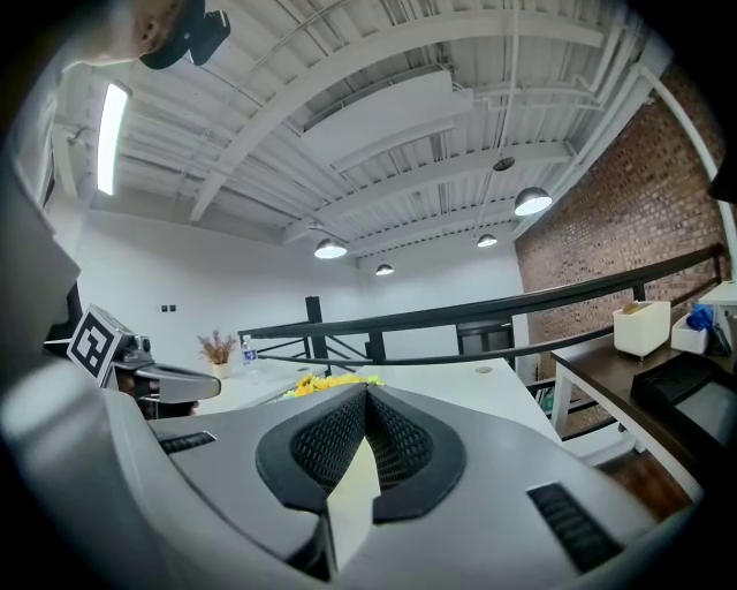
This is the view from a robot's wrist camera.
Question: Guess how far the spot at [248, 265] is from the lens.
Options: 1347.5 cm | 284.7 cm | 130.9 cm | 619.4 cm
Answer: 284.7 cm

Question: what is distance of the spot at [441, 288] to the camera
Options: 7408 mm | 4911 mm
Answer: 4911 mm

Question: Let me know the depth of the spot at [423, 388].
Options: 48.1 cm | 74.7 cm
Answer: 48.1 cm

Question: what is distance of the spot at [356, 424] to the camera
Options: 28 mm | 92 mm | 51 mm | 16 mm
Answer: 92 mm

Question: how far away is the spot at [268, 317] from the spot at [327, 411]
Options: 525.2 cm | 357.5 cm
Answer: 357.5 cm

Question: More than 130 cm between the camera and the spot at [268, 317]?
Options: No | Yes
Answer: Yes

